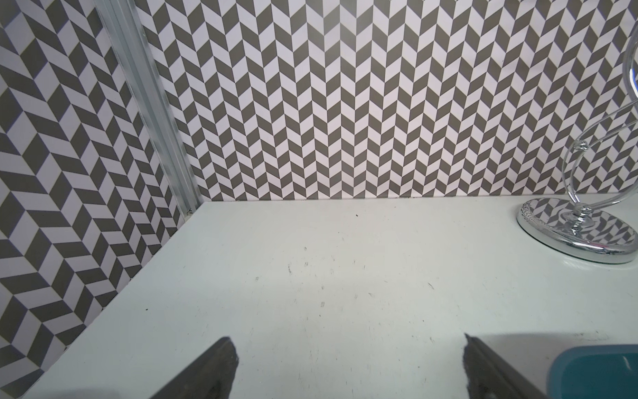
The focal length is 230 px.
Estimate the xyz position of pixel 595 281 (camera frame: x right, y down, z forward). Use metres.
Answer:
(0.349, 0.096, 0.258)

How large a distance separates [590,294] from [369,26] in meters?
0.451

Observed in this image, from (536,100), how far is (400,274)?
399mm

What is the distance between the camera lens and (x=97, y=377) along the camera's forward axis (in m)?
0.228

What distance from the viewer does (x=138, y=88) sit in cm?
38.8

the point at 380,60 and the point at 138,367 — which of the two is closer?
the point at 138,367

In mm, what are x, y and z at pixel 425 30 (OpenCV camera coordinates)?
(172, -251, 368)

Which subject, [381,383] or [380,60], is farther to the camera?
[380,60]

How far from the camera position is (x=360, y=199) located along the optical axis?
1.580ft

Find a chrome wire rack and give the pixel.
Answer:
(579,237)

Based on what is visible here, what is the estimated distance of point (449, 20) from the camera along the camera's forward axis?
1.183ft

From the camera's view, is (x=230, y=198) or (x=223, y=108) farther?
(x=230, y=198)

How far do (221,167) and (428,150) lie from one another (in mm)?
405

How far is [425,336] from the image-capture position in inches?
8.81

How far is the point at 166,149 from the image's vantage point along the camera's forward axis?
0.436 metres

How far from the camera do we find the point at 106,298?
12.92 inches

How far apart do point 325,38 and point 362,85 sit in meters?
0.089

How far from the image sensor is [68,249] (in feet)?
0.952
